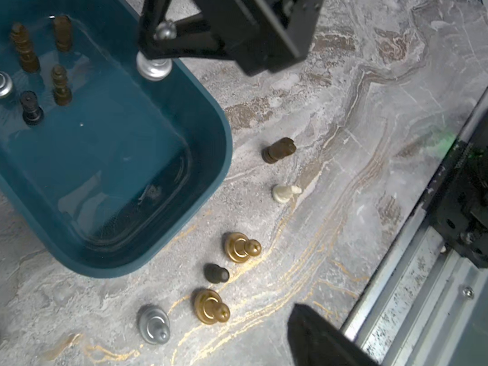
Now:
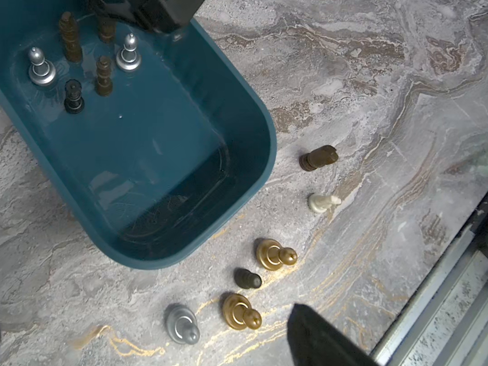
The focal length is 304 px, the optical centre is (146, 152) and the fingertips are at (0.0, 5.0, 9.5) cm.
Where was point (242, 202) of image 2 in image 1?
[203, 199]
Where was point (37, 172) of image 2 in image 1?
out of view
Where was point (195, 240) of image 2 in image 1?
[158, 242]
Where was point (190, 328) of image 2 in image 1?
[160, 328]
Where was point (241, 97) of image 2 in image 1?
[197, 97]
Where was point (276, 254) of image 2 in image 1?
[242, 247]
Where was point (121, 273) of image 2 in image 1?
[91, 280]
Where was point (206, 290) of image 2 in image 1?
[177, 288]
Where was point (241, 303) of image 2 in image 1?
[212, 298]
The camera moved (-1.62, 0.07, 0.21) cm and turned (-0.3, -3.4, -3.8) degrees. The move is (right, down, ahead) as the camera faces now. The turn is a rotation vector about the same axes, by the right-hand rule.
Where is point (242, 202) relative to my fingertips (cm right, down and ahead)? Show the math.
In image 1: (203, 199)
Lens distortion: small
Corrected for the turn = (203, 199) rotated by (0.3, 3.4, 3.8) degrees = (219, 202)
Disparity in x = 219 - 242 = -23 px
Pixels from centre = 219 - 146 = 73 px
Depth = (focal length * move right - pixels from centre * move ahead) / disparity = (304 * (-1.62) - 73 * 0.21) / (-23) = (-492.48 - 15.33) / (-23) = -507.81 / (-23) = 22.1 cm
Right of the camera ~ 7.0 cm
Down from the camera ~ 3.4 cm
Offset = (right, down, depth) - fingertips = (7.0, 3.4, 22.1) - (0.0, 5.0, 9.5) = (7.0, -1.6, 12.6) cm
Between the fingers? no
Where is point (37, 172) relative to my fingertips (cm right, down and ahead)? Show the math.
In image 1: out of view, so can't triangulate
Depth by eye ~ 26.8 cm
Right of the camera = (x - centre x) * depth / focal length = (37 - 146) * 26.8 / 304 = -9.6 cm
Down from the camera = (y - centre y) * depth / focal length = (172 - 152) * 26.8 / 304 = 1.8 cm
Offset = (right, down, depth) - fingertips = (-9.6, 1.8, 26.8) - (0.0, 5.0, 9.5) = (-9.6, -3.2, 17.3) cm
Between the fingers? no
